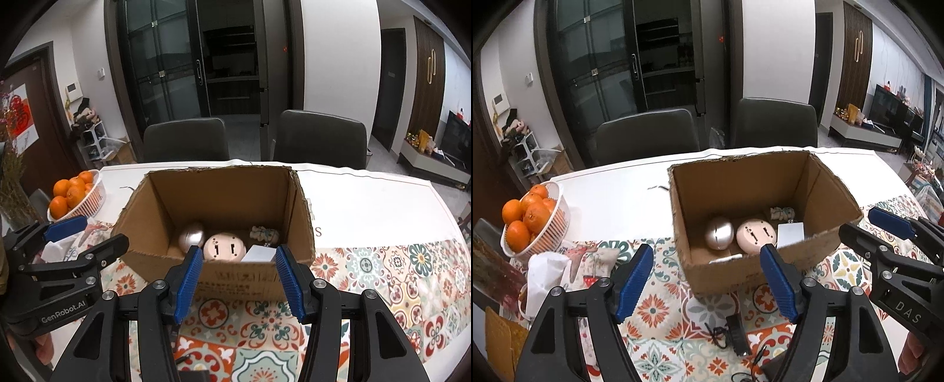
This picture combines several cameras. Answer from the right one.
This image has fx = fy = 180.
Prompt: open gripper how much for the silver ball at pixel (719, 233)? [inches] Just the number.
Response: 1.9

Prompt: Where along the depth axis is the silver ball at pixel (719, 233), counting from the camera? [inches] Just the number.
Response: 11.6

Prompt: Tell me the distance between the small figurine at pixel (780, 214) and the silver ball at pixel (719, 233). [inches] Just the number.
Response: 5.1

Prompt: Between the open cardboard box at pixel (820, 246) and the white block at pixel (790, 233), how far is it? [inches] Just the number.
Response: 4.1

Prompt: between the white block at pixel (790, 233) and the open cardboard box at pixel (820, 246) which is further from camera
Response: white block

